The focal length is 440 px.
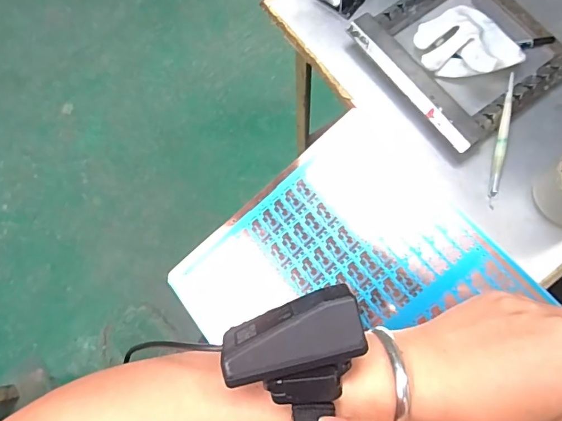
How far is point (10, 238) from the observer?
1.001m

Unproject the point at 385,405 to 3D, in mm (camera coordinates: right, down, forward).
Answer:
(52, 98, 225)

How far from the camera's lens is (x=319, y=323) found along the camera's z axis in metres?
0.212

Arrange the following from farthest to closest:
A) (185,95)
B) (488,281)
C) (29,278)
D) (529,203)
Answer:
(185,95) > (29,278) > (529,203) > (488,281)

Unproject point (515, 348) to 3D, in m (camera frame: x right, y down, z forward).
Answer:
(0.118, 0.069, 0.225)

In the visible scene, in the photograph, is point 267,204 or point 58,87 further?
point 58,87

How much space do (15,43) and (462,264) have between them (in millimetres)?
1246

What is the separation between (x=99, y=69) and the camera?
3.679 feet

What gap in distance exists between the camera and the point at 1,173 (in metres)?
1.044

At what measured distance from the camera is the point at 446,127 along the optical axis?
47.0cm

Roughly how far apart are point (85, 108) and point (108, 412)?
3.346ft

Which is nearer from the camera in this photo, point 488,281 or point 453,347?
point 453,347

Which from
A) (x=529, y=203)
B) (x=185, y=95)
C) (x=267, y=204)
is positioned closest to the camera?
(x=267, y=204)

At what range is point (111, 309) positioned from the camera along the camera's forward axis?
3.141ft

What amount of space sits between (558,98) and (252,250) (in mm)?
390

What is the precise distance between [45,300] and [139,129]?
1.447ft

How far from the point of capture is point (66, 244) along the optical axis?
99.7 centimetres

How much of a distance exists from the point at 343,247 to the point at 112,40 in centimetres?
101.8

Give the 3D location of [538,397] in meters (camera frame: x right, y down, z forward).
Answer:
(0.124, 0.090, 0.218)

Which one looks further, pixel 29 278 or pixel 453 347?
pixel 29 278

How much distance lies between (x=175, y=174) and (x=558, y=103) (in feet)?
2.556

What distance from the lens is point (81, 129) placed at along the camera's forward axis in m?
1.072

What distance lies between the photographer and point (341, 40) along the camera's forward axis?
53.2 centimetres
